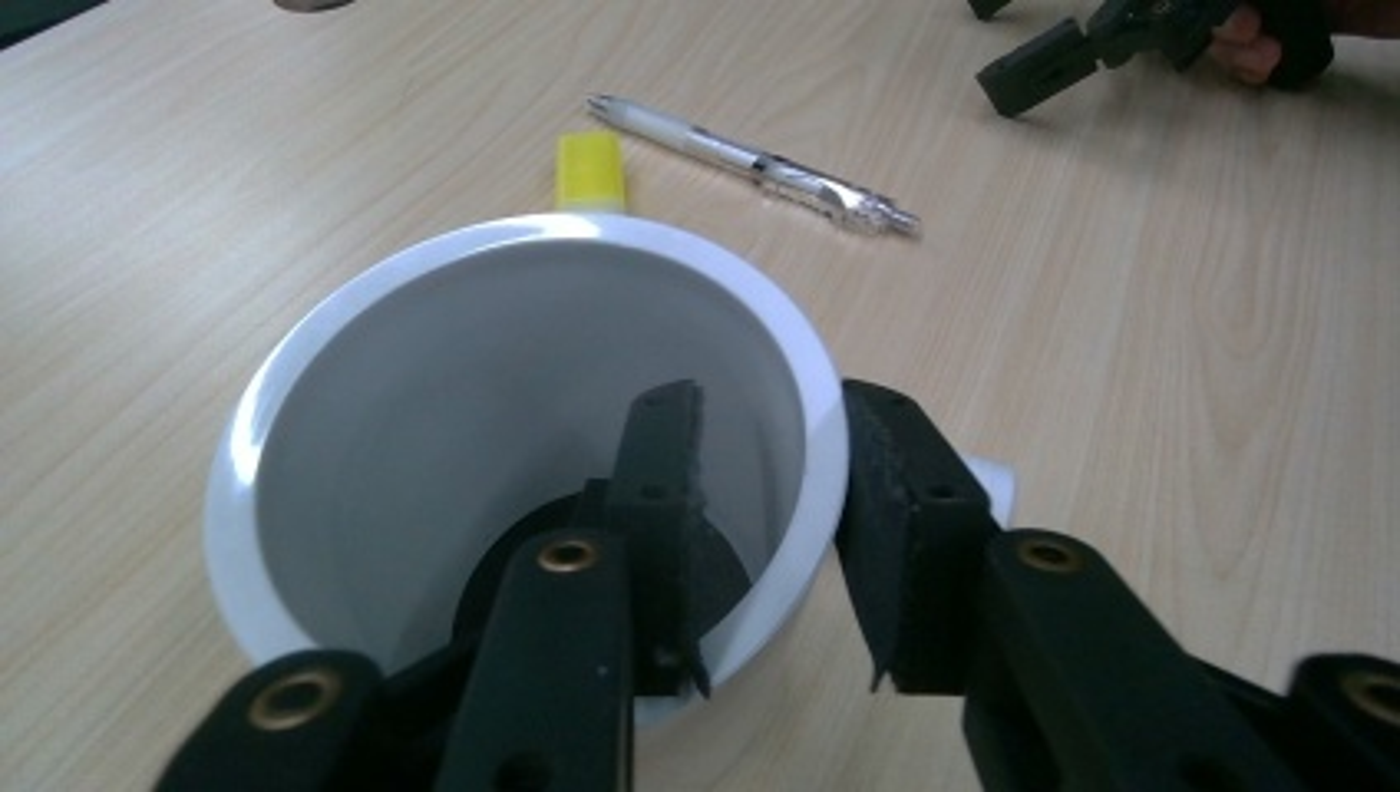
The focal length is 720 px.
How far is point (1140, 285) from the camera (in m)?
0.25
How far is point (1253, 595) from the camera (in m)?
0.18
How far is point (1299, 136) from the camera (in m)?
0.30
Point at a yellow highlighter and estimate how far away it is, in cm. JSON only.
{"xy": [589, 186], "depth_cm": 25.4}
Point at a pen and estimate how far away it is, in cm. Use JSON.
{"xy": [863, 209], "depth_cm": 26.1}
